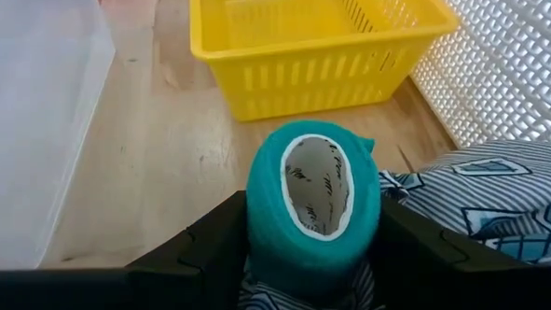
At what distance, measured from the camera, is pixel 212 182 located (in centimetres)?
15.1

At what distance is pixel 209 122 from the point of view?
0.173 m

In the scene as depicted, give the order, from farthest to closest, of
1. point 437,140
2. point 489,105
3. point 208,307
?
point 437,140 → point 489,105 → point 208,307

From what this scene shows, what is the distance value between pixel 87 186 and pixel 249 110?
9.0cm

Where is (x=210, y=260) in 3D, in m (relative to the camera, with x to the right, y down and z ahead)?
(-0.013, 0.022, 0.062)

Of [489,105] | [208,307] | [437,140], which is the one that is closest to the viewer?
[208,307]

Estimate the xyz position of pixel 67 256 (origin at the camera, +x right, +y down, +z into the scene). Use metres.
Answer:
(-0.091, 0.044, 0.133)

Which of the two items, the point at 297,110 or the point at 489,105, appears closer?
the point at 489,105

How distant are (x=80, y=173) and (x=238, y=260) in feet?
0.385

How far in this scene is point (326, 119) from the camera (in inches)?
6.77

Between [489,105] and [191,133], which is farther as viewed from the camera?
[191,133]

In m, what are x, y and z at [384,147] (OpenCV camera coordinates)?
(0.058, -0.004, 0.160)

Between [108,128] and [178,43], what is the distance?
0.082 metres

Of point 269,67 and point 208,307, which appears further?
point 269,67

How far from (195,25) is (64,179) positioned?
10.2cm

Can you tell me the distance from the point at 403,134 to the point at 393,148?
0.038ft

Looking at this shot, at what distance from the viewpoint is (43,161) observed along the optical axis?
0.517ft

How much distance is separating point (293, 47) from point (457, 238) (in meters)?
0.092

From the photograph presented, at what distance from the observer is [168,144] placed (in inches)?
6.56

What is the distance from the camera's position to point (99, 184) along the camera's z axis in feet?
0.504

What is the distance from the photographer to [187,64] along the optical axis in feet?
0.668

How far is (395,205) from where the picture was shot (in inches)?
3.50

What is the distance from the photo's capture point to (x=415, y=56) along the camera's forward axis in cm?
14.4
